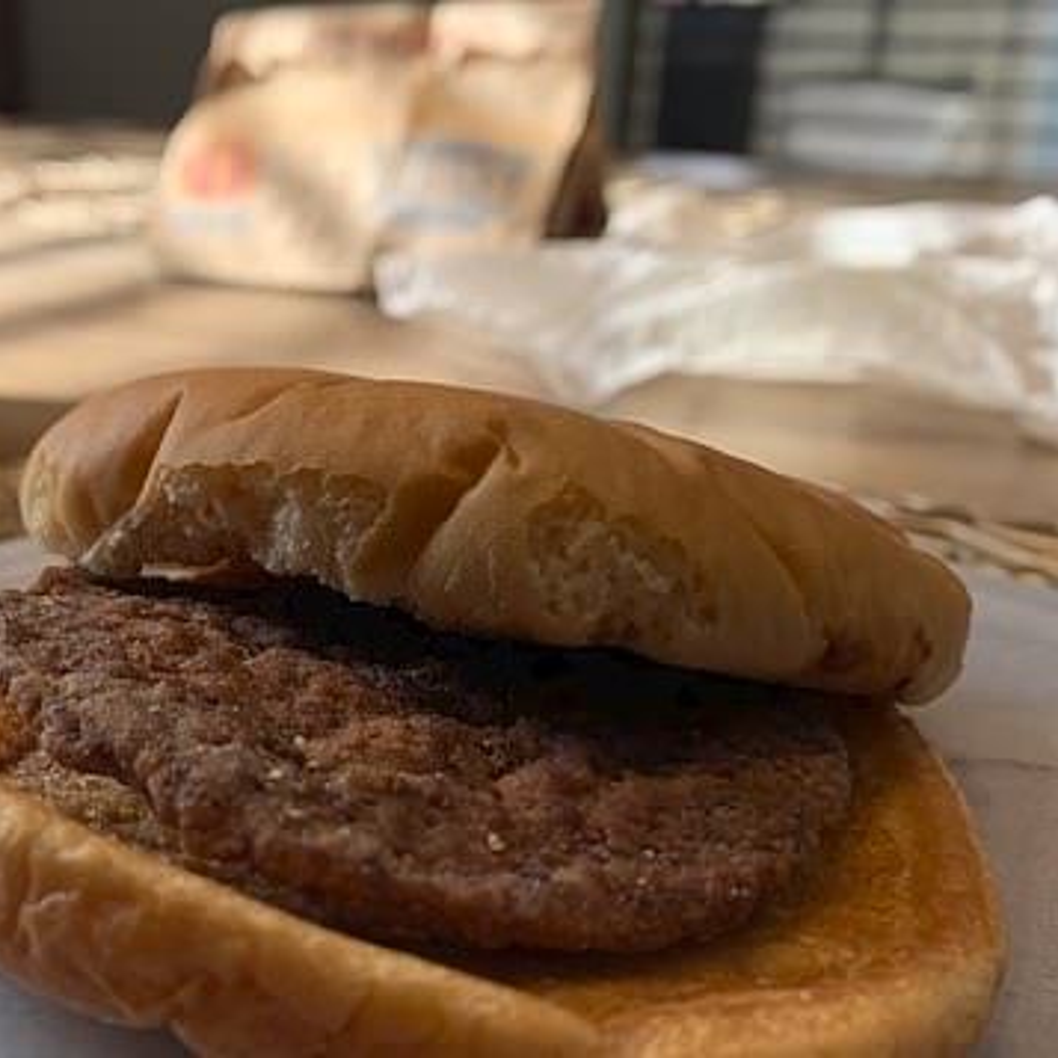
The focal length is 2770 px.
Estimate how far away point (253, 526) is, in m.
0.296
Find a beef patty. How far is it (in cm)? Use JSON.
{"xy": [410, 766], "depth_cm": 27.7}
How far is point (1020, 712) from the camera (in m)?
0.343
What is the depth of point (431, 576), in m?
0.284
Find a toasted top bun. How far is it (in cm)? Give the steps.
Position in the image: (502, 529)
Endpoints: (48, 440), (964, 609)
Apparent size = sqrt((964 - 48)^2 + (609 - 440)^2) = 931 px
Real size ≈ 9.8 cm
Distance = focal length * real size / apparent size = 2770 * 9.8 / 931 = 29.2 cm
